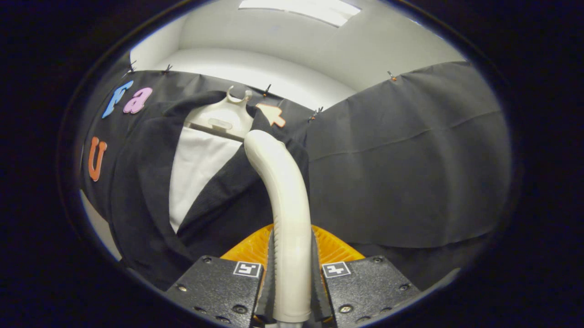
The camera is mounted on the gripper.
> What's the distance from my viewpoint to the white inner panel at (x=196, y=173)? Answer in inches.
~6.8 in.
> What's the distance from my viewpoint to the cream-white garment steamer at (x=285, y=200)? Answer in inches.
~4.5 in.
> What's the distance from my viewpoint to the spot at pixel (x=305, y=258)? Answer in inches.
~3.4 in.
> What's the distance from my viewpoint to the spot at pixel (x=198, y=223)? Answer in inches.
~5.7 in.
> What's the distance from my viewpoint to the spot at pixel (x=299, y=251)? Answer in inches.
~3.6 in.
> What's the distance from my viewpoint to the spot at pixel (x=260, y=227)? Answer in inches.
~7.6 in.
